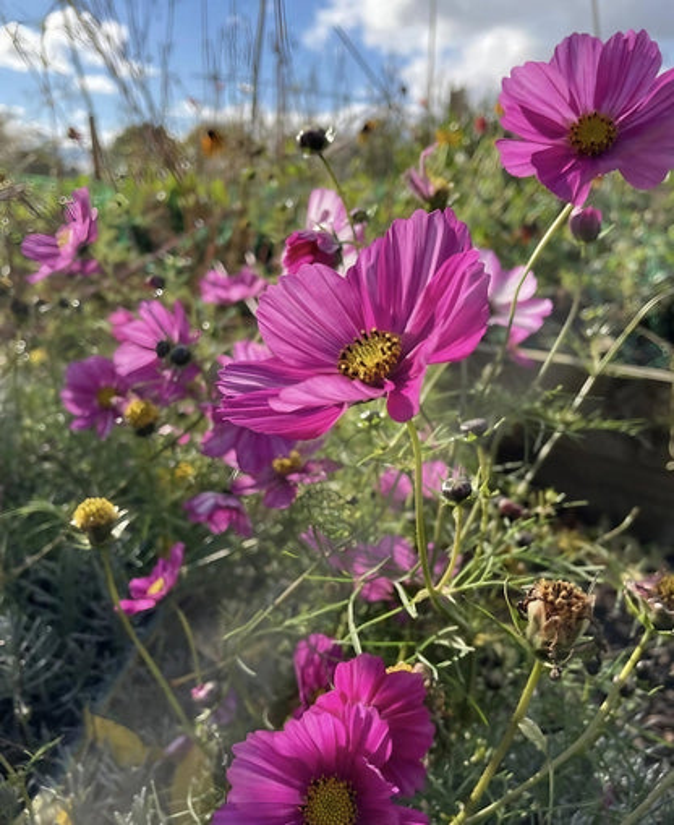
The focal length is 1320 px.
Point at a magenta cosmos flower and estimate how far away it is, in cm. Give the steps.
Location: (362, 329)
Endpoints: (222, 417), (475, 255)
Size in pixels = sqrt((475 - 222)^2 + (417 - 255)^2) = 300 px
True size: about 7.5 cm
Distance from the camera = focal length * true size / size in pixels = 1320 * 7.5 / 300 = 33.0 cm
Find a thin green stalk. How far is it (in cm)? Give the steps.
Location: (420, 514)
Endpoints: (412, 422), (435, 606)
Size in pixels = sqrt((435 - 412)^2 + (606 - 422)^2) = 185 px
True size: about 4.7 cm
Distance from the camera = focal length * true size / size in pixels = 1320 * 4.7 / 185 = 33.5 cm
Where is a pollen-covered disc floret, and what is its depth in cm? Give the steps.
Location: (370, 357)
Endpoints: (341, 371), (399, 341)
Size in pixels = sqrt((399 - 341)^2 + (371 - 341)^2) = 65 px
True size: about 1.7 cm
Distance from the camera = focal length * true size / size in pixels = 1320 * 1.7 / 65 = 34.5 cm
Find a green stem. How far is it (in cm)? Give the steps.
Location: (579, 743)
Endpoints: (473, 824), (652, 631)
Size in pixels = sqrt((652 - 473)^2 + (824 - 631)^2) = 263 px
True size: about 7.0 cm
Distance from the camera = focal length * true size / size in pixels = 1320 * 7.0 / 263 = 35.1 cm
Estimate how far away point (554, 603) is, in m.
0.32
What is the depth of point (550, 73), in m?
0.35
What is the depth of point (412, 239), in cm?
32.9
